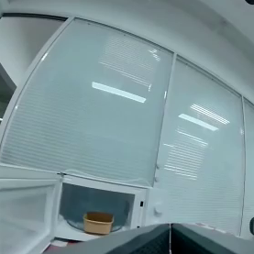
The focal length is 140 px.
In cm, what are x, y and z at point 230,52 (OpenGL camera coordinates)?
(154.7, 131.7, -178.1)

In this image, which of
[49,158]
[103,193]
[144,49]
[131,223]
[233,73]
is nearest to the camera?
[131,223]

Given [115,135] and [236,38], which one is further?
[236,38]

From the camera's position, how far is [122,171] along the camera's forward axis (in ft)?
2.93

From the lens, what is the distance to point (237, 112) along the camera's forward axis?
1.37 metres

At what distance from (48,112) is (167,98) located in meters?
0.90

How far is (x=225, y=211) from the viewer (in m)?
0.91

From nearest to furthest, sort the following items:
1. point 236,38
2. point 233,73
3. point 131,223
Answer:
1. point 131,223
2. point 233,73
3. point 236,38

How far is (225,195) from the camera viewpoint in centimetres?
96.5

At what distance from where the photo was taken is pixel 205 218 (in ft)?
2.83

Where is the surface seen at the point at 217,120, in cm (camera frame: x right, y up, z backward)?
(91.4, 10.4, -123.4)

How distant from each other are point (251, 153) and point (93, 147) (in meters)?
1.75

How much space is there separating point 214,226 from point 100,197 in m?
1.03

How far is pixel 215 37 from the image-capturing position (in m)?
1.80

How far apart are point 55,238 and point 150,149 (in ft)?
2.52

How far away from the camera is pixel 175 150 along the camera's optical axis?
1.02 meters

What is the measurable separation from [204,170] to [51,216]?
1106 millimetres

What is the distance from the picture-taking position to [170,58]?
4.429 feet

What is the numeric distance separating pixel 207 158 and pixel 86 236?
1095 millimetres

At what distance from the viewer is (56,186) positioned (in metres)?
0.44

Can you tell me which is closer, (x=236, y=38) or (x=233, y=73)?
(x=233, y=73)

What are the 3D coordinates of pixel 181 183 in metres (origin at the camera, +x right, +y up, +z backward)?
(0.400, -0.430, -0.933)

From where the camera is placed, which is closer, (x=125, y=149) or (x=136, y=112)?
(x=125, y=149)
